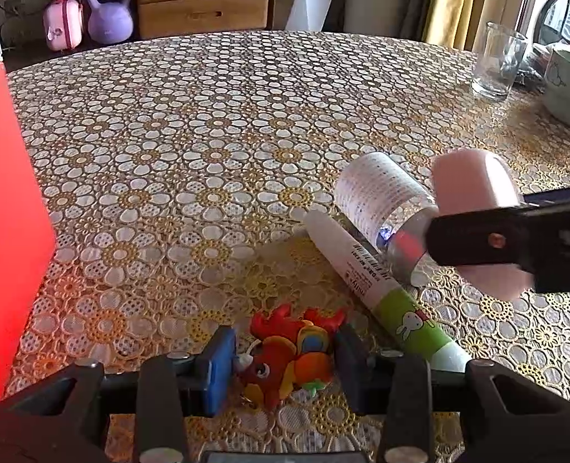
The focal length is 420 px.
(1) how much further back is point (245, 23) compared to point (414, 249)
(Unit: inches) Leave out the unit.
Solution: 51.2
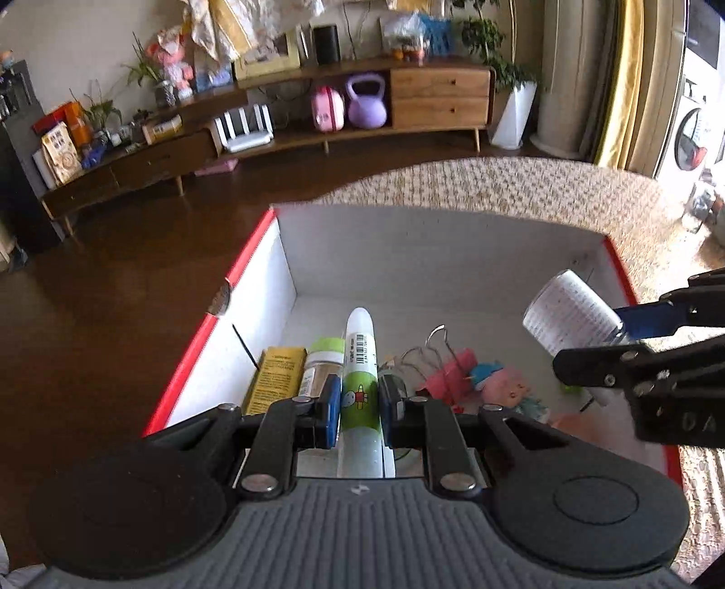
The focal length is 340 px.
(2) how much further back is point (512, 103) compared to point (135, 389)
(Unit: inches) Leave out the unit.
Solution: 20.0
